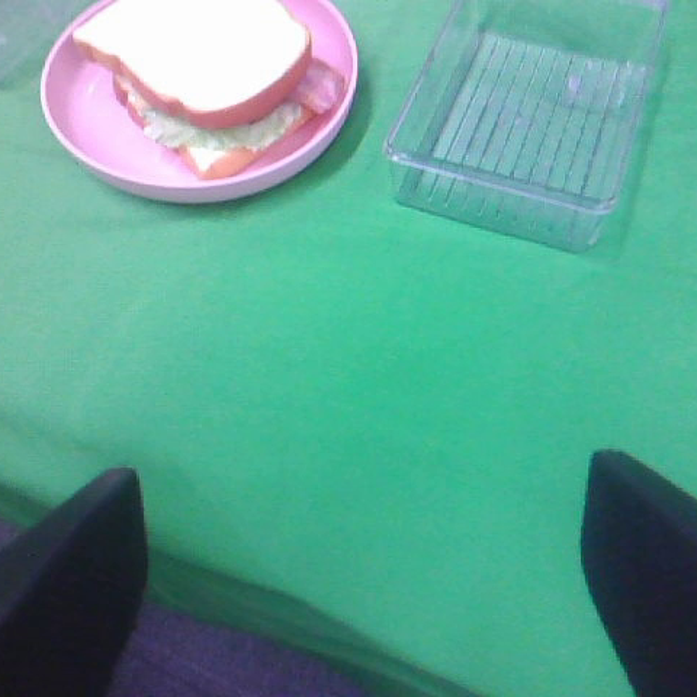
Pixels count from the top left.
Your fingertips get to the slice at column 215, row 64 if you move the hand 3.0 inches left, 2.4 inches up and 14.7 inches forward.
From the viewpoint of this photo, the plate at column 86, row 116 is 19.1 inches away.
To line the gripper up with the plate, it should move 6.6 inches left and 1.0 inches up.
